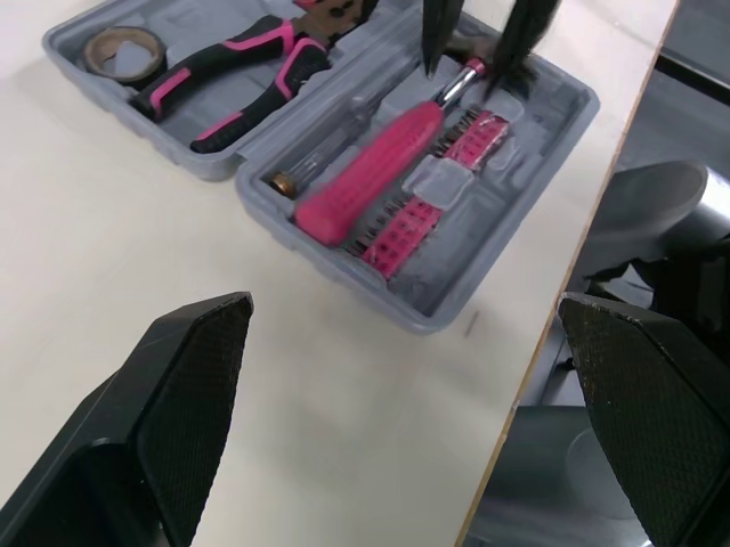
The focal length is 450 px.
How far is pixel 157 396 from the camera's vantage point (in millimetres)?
60

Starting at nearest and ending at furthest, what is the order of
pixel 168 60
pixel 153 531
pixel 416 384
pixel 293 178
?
pixel 153 531
pixel 416 384
pixel 293 178
pixel 168 60

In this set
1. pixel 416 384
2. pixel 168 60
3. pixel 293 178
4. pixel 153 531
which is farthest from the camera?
pixel 168 60

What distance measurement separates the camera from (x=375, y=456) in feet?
0.559

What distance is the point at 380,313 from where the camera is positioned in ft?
0.647

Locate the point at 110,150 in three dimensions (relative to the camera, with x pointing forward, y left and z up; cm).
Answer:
(21.2, 12.3, 5.7)

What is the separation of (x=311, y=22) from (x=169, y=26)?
0.080 meters

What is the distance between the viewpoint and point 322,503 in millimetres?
160

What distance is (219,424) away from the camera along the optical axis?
8.0 cm

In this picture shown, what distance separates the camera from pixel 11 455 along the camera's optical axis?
0.150 metres

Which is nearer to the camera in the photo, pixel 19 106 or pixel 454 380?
pixel 454 380

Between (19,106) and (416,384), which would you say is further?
(19,106)

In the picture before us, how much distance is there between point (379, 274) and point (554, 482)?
0.550ft

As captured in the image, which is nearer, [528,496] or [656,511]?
[656,511]

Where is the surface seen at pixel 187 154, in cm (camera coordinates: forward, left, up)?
(20.7, 8.3, 5.4)

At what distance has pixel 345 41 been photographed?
0.850ft

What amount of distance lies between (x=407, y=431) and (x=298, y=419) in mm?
44

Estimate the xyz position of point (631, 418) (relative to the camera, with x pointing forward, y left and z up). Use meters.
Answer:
(0.076, -0.046, -0.026)

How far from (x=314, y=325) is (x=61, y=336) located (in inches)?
3.87

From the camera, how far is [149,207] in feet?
0.663

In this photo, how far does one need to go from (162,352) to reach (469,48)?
0.265 meters

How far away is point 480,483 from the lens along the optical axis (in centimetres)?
17.5

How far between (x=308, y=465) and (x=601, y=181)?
0.728 ft
